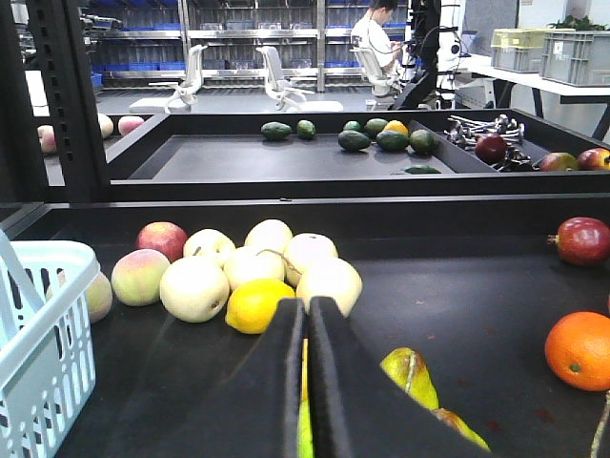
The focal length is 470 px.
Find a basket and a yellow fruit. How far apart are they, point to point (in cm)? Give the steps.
Basket: pixel (48, 369), depth ≈ 39.5 cm
Yellow fruit: pixel (253, 302), depth ≈ 56.5 cm
Difference across the image ≈ 15.3 cm
Depth difference = 56.5 - 39.5 = 17.0 cm
Straight-line distance = √(difference across the image² + depth difference²) = √(15.3² + 17.0²) = 22.9 cm
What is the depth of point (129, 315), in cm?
63.1
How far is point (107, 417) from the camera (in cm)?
47.0
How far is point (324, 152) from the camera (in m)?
1.390
